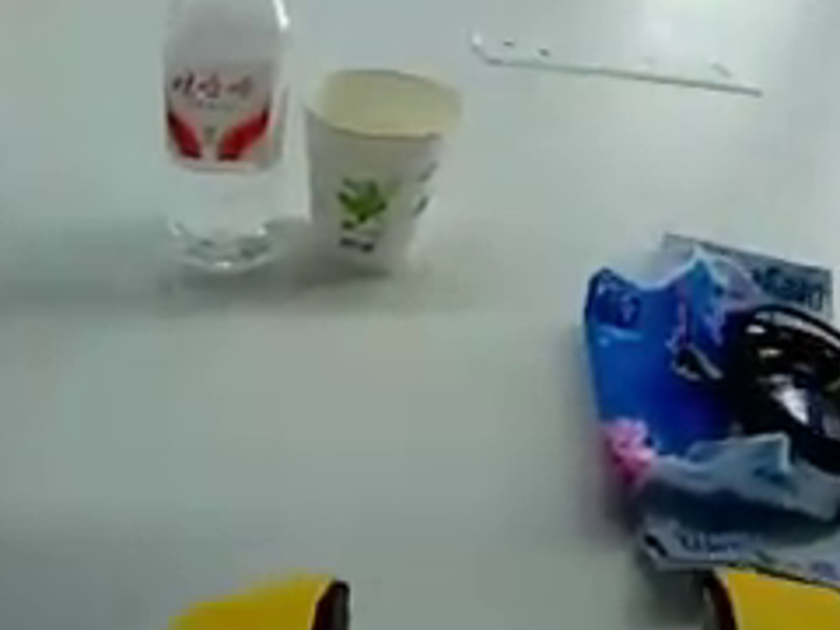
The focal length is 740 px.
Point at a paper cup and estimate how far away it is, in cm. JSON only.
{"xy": [379, 162], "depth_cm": 30.9}
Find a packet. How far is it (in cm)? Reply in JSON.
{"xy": [708, 418], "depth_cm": 30.1}
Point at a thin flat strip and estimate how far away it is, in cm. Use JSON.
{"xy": [610, 61], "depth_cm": 64.8}
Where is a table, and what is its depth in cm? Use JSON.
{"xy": [85, 477], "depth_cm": 22.4}
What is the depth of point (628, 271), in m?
0.400
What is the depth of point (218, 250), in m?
0.318
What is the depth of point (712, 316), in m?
0.328
